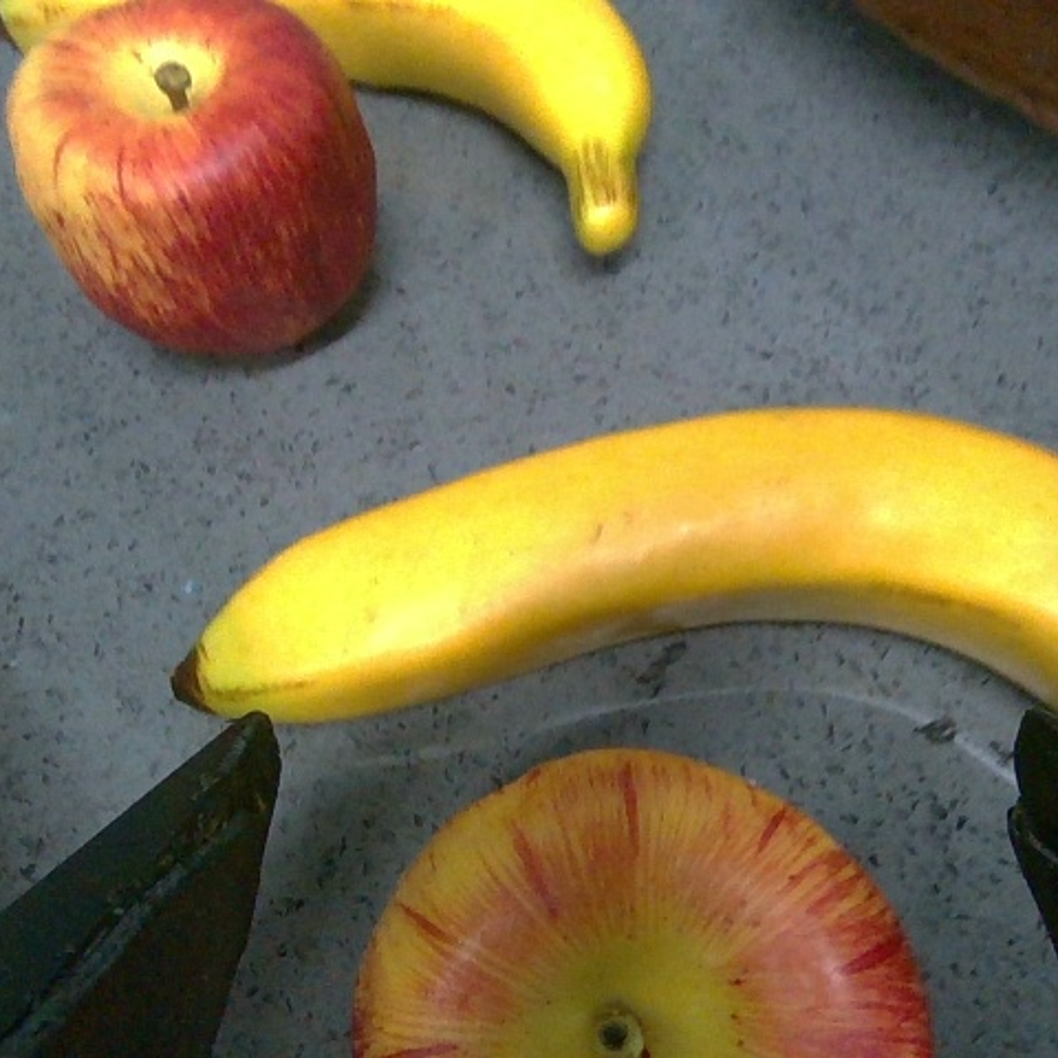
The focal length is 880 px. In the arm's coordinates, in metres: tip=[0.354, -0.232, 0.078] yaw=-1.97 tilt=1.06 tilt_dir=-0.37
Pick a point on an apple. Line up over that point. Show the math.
Apple: at (195, 155)
Spot straight below the gripper: (625, 736)
Error right in the picture ≈ -0.074 m
Error up in the picture ≈ 0.106 m
Picture right, in the arm's axes = (cos(yaw), sin(yaw)) = (cos(-1.97), sin(-1.97)) = (-0.389, -0.921)
Picture up, in the arm's axes = (-sin(yaw), cos(yaw)) = (0.921, -0.389)
Move = error right × picture right + error up × picture up = -0.074 × (-0.389, -0.921) + 0.106 × (0.921, -0.389) = (0.126, 0.027) m
Target = tip + move = (0.354, -0.232) + (0.126, 0.027) = (0.480, -0.205) m
Length of the move = √(0.126² + 0.027²) = 0.129 m
Already lined up (within 0.02 m)? 0.129 ≥ 0.02, so no
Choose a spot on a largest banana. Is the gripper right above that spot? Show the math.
Largest banana: at (940, 530)
Spot straight below the gripper: (625, 736)
Error right in the picture ≈ 0.055 m
Error up in the picture ≈ 0.043 m
Picture right, in the arm's axes = (cos(yaw), sin(yaw)) = (cos(-1.97), sin(-1.97)) = (-0.389, -0.921)
Picture up, in the arm's axes = (-sin(yaw), cos(yaw)) = (0.921, -0.389)
Move = error right × picture right + error up × picture up = 0.055 × (-0.389, -0.921) + 0.043 × (0.921, -0.389) = (0.018, -0.067) m
Target = tip + move = (0.354, -0.232) + (0.018, -0.067) = (0.372, -0.299) m
Length of the move = √(0.018² + (-0.067)²) = 0.069 m
Lined up (within 0.02 m)? 0.069 ≥ 0.02, so no
